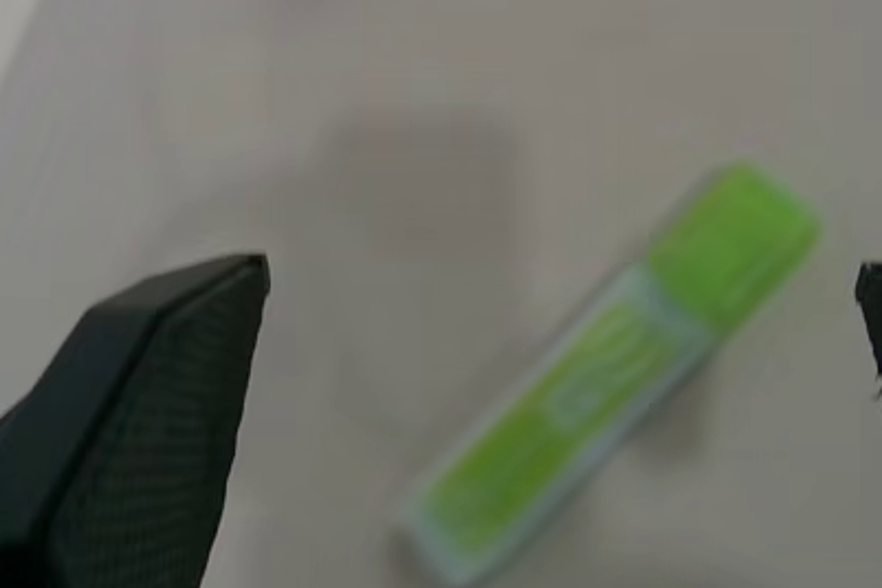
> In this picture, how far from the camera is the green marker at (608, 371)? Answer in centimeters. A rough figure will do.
19 cm.
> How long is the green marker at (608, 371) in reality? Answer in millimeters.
114 mm.
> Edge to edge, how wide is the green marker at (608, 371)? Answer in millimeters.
26 mm.
